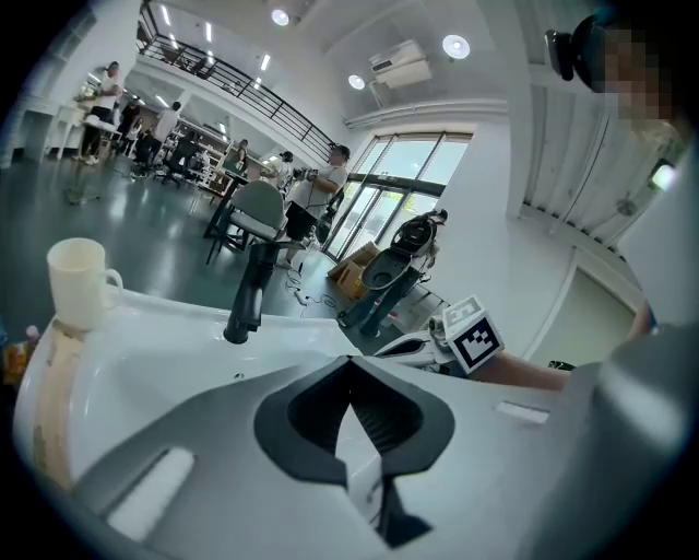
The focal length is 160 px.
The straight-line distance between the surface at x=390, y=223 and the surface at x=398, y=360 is 3.8 m.
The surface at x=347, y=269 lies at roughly 2.7 m from the camera.
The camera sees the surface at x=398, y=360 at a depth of 0.2 m.
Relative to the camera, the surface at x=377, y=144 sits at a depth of 4.7 m.
